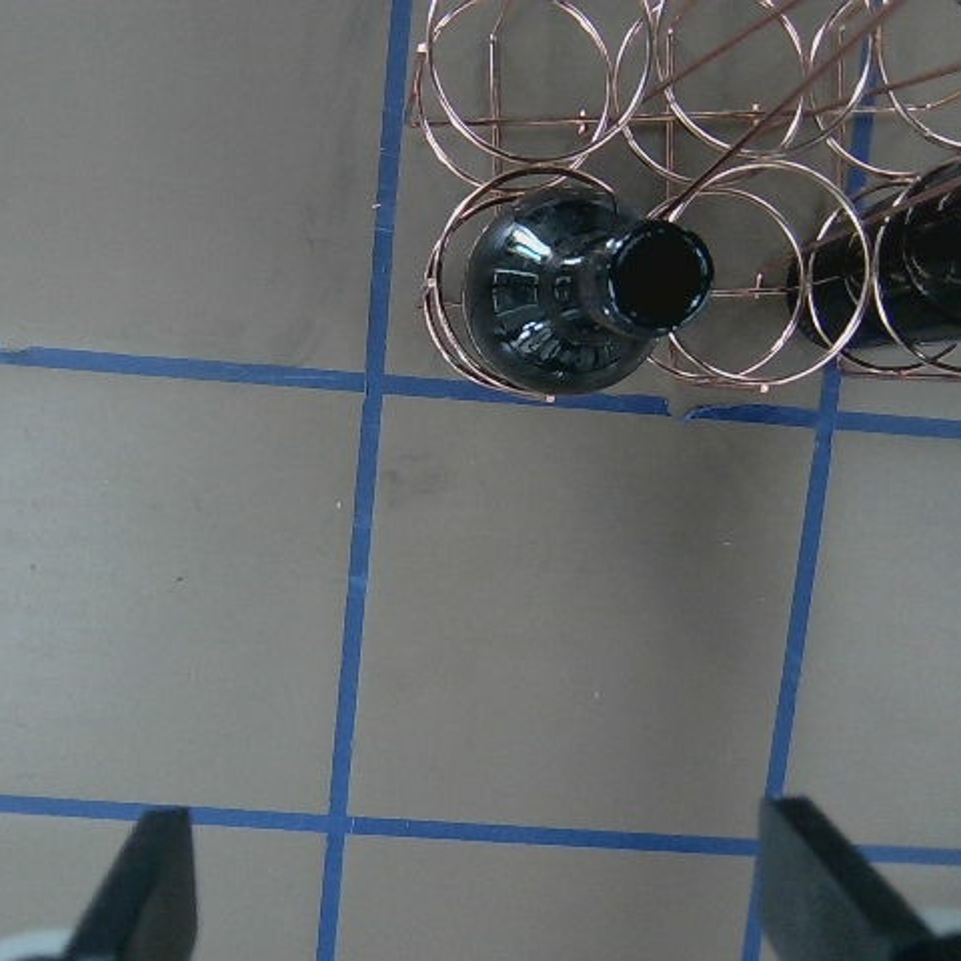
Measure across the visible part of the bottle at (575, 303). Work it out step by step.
Physical size ≈ 6.5 cm
Edge pixels: (535, 389), (620, 208)
Size in the image = √((620 − 535)² + (389 − 208)²) = 200 px
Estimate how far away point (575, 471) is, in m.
0.482
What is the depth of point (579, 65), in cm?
45.8
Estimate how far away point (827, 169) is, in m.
0.468
